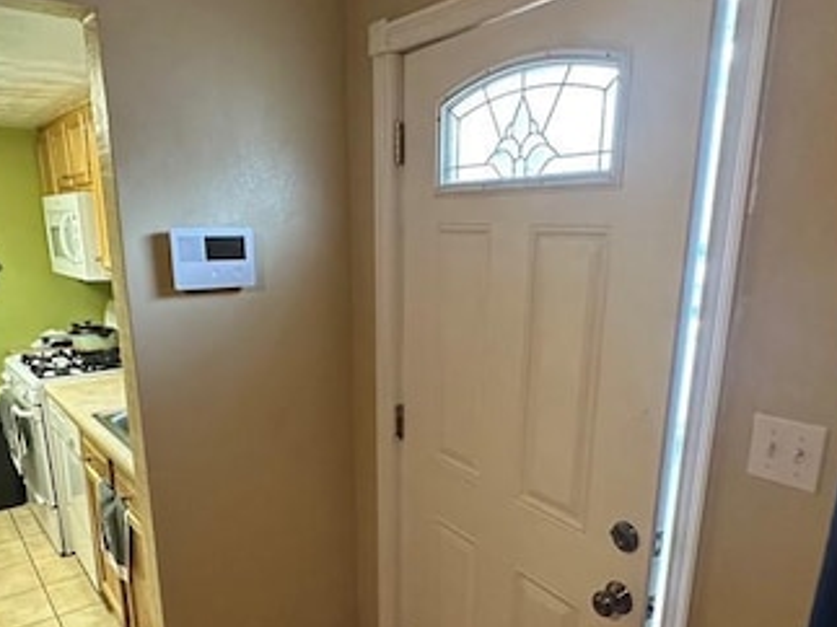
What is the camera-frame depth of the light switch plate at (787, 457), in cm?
103.5
